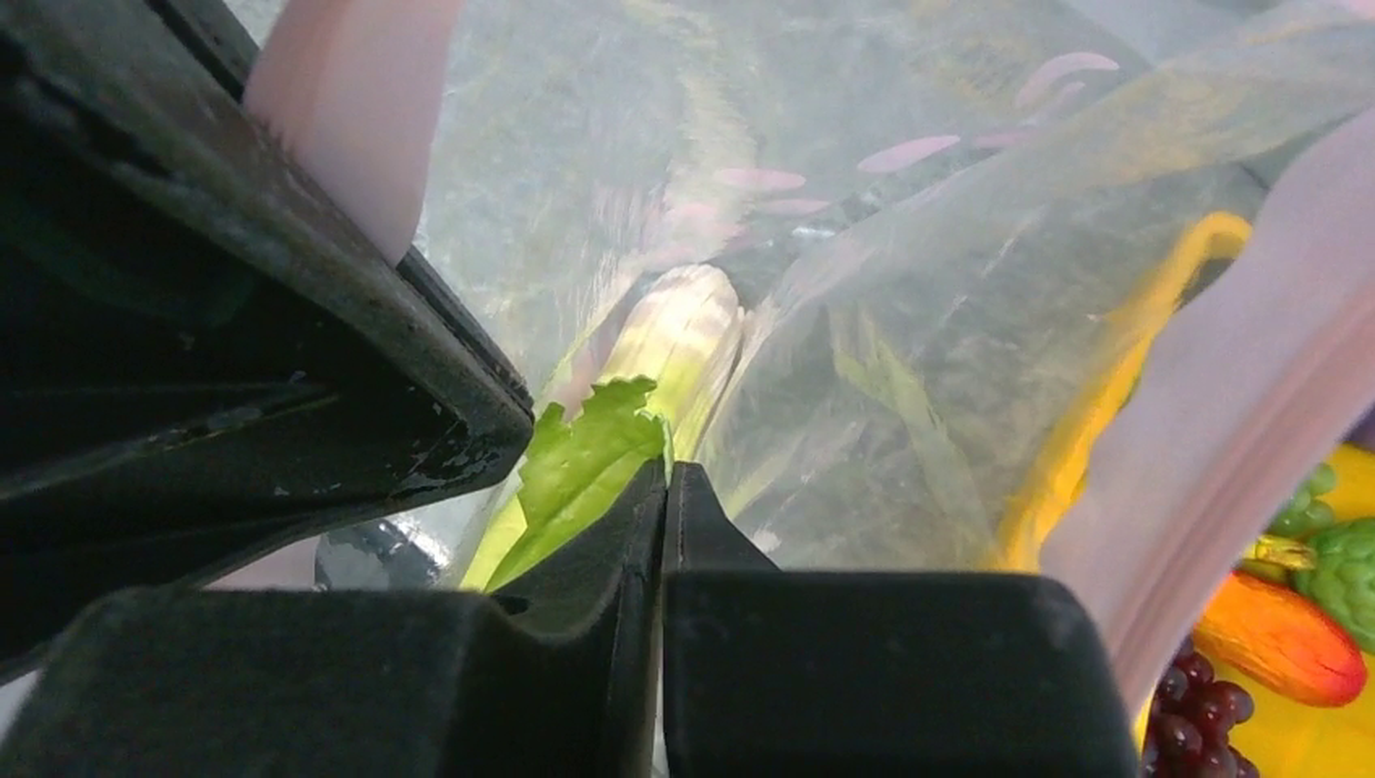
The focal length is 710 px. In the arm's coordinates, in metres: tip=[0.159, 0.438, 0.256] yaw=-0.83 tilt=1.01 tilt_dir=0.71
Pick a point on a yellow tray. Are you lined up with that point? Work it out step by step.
Yellow tray: pixel (1301, 741)
Spot straight below the gripper: (674, 479)
Error right in the image: about 0.346 m
Error up in the image: about -0.145 m
Image right, in the arm's axes = (cos(yaw), sin(yaw)) = (cos(-0.83), sin(-0.83)) = (0.675, -0.738)
Image up, in the arm's axes = (-sin(yaw), cos(yaw)) = (0.738, 0.675)
Move = error right * image right + error up * image up = 0.346 * (0.675, -0.738) + (-0.145) * (0.738, 0.675) = (0.127, -0.353) m
Target = tip + move = (0.159, 0.438) + (0.127, -0.353) = (0.286, 0.085) m
Length of the move = sqrt(0.127^2 + (-0.353)^2) = 0.375 m
Lined up (within 0.02 m)? 0.375 >= 0.02, so no
